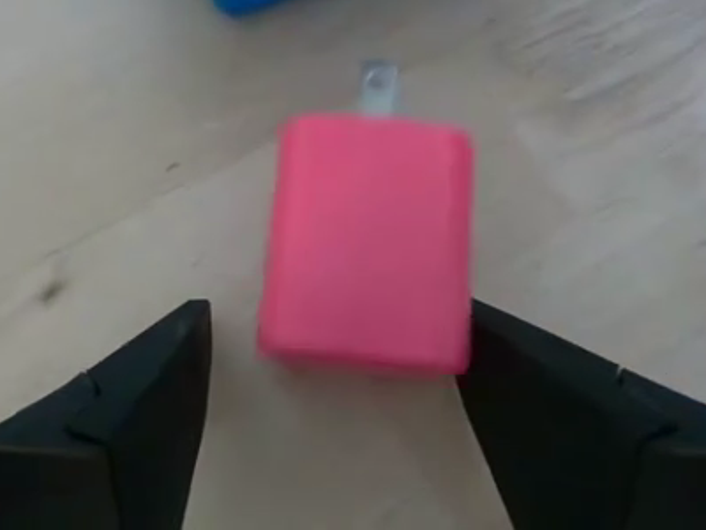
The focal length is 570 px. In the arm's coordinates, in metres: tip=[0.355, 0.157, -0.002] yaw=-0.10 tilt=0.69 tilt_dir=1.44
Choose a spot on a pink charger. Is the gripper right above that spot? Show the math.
Pink charger: at (366, 294)
Going straight down, the gripper lands at: (327, 318)
Error right in the picture ≈ 0.003 m
Error up in the picture ≈ -0.001 m
Picture right, in the arm's axes = (cos(yaw), sin(yaw)) = (cos(-0.10), sin(-0.10)) = (0.995, -0.100)
Picture up, in the arm's axes = (-sin(yaw), cos(yaw)) = (0.100, 0.995)
Move = error right × picture right + error up × picture up = 0.003 × (0.995, -0.100) + (-0.001) × (0.100, 0.995) = (0.003, -0.001) m
New position = tip + move = (0.355, 0.157) + (0.003, -0.001) = (0.358, 0.156) m
Length of the move = √(0.003² + (-0.001)²) = 0.003 m
Lined up (within 0.02 m)? 0.003 < 0.02, so yes
